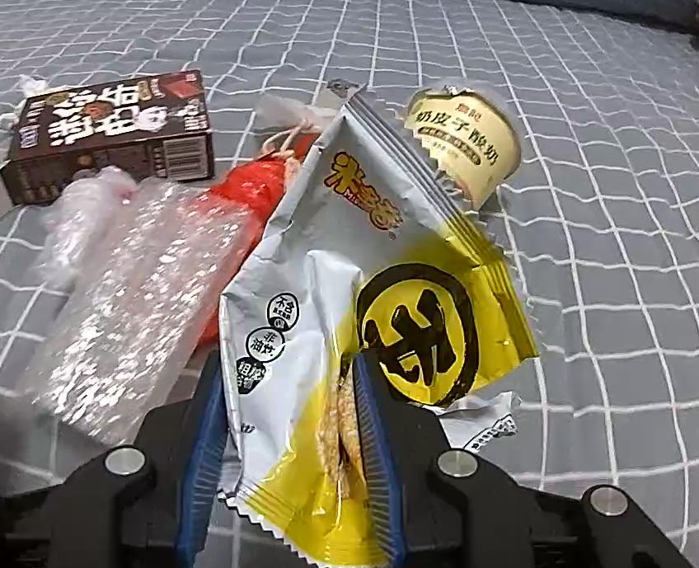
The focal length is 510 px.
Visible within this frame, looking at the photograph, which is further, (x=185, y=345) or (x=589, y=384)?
(x=589, y=384)

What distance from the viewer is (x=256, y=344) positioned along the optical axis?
0.365 ft

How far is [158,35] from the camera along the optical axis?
552 millimetres

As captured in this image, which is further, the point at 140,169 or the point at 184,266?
the point at 140,169

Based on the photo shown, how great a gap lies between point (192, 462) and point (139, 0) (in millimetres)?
807

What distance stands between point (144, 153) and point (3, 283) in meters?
0.131

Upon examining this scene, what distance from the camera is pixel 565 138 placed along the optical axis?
0.428 m

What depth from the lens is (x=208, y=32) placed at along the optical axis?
560mm

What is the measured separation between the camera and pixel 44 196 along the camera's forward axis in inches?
12.44

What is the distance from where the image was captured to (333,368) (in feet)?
0.366

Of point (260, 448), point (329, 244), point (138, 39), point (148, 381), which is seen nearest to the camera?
point (260, 448)

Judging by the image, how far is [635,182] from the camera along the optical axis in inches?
15.46

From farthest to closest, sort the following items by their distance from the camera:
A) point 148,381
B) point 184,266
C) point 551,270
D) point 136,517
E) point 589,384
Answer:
point 551,270
point 589,384
point 184,266
point 148,381
point 136,517

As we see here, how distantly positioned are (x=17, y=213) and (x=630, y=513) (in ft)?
1.259

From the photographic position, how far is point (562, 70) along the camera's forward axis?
556 millimetres

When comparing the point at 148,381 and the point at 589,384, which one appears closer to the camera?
the point at 148,381

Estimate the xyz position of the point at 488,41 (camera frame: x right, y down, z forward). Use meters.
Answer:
(0.192, -0.316, 0.605)

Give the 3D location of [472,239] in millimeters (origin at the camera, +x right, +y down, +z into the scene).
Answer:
(29, -10, 115)

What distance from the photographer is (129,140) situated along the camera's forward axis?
308 mm

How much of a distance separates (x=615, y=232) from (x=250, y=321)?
1.078ft

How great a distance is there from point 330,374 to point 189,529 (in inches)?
2.03

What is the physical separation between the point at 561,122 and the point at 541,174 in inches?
4.23

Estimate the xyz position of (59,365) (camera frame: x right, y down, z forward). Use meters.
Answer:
(-0.128, 0.039, 0.199)
